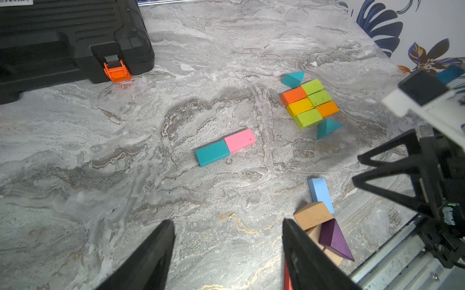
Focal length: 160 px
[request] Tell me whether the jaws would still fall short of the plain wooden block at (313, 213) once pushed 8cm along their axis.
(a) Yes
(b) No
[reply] a
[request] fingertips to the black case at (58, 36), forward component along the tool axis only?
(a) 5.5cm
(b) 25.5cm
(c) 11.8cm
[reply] b
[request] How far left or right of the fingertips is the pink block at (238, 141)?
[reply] Right by 1.8cm
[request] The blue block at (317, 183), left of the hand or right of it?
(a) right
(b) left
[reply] a
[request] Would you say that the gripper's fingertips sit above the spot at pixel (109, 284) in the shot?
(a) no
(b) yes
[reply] b
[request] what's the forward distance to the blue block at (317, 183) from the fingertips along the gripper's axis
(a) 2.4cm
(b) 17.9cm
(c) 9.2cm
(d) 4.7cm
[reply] b
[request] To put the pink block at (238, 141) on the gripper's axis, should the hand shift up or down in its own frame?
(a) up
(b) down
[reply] b
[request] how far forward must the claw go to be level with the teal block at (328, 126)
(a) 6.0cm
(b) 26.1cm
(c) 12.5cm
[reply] b
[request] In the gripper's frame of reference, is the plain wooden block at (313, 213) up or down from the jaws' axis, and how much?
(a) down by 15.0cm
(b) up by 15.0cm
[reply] a
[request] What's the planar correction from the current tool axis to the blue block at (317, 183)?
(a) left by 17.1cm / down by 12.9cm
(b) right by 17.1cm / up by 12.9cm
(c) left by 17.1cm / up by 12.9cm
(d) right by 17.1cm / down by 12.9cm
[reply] d
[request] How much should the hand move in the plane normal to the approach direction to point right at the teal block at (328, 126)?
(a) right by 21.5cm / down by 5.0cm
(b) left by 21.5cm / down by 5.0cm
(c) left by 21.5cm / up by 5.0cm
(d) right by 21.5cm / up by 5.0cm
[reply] a
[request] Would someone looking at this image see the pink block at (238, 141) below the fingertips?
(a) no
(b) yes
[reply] a
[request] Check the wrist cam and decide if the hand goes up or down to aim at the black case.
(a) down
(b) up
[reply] b
